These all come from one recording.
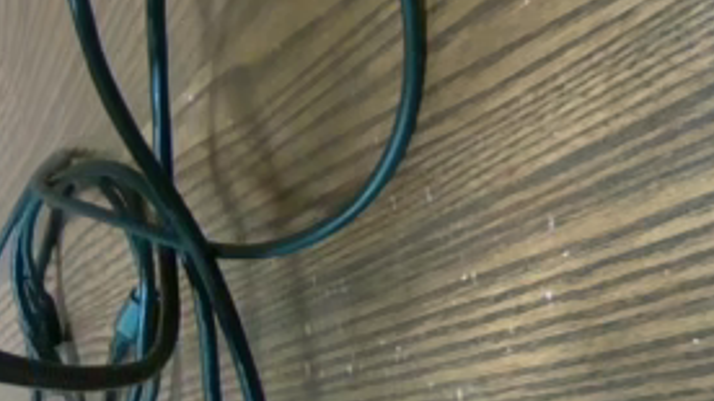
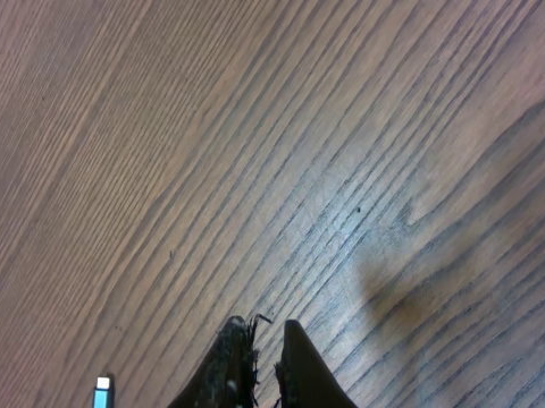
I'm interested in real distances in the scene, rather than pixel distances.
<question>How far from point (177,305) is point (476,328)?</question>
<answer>15.3 centimeters.</answer>
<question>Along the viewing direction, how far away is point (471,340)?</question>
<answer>15.4 centimeters.</answer>
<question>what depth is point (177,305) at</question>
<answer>21.4 centimeters.</answer>
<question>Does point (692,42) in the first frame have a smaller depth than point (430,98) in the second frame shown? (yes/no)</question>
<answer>Yes.</answer>
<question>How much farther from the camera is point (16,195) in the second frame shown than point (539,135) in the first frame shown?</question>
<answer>12.4 centimeters.</answer>
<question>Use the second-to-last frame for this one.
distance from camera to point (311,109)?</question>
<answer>21.8 centimeters.</answer>
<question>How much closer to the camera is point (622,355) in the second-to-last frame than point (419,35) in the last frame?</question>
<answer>2.5 centimeters.</answer>
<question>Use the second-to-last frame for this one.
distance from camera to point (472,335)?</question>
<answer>17.5 centimeters.</answer>
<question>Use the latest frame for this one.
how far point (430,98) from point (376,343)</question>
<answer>11.5 centimeters.</answer>
